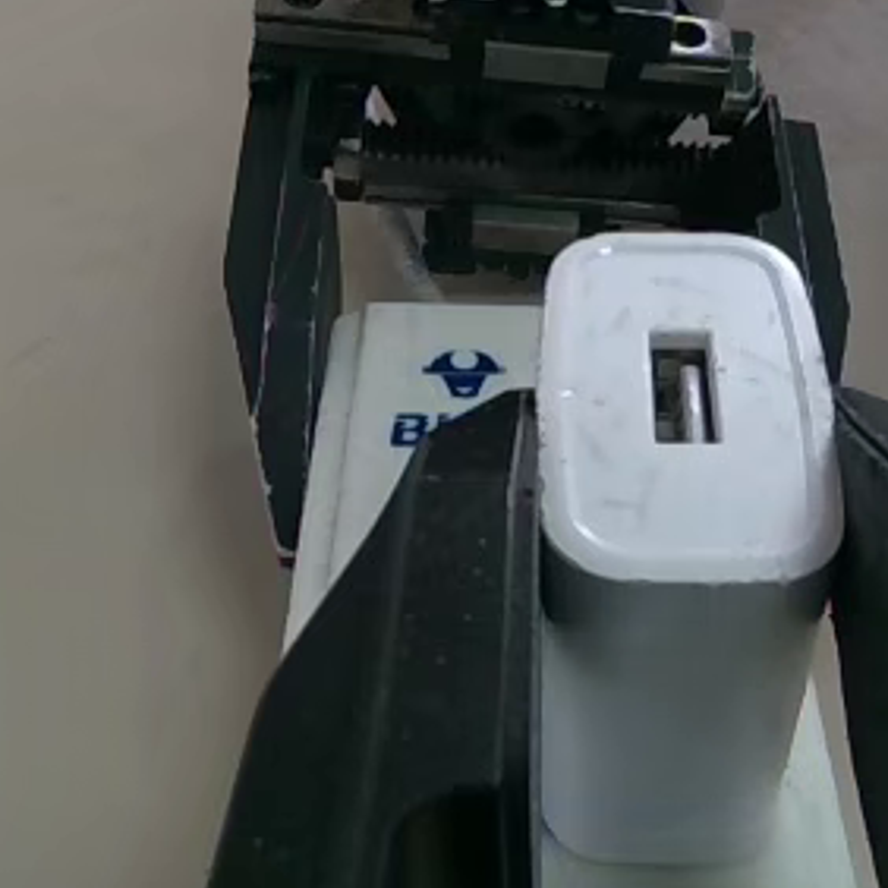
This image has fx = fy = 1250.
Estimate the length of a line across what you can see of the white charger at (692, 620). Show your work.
Actual size: about 5.6 cm
Opposite edges: (686, 233), (696, 863)
Size in pixels = sqrt((696 - 686)^2 + (863 - 233)^2) = 630 px
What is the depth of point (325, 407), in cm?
16.2
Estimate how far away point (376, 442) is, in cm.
15.7
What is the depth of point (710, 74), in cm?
19.0
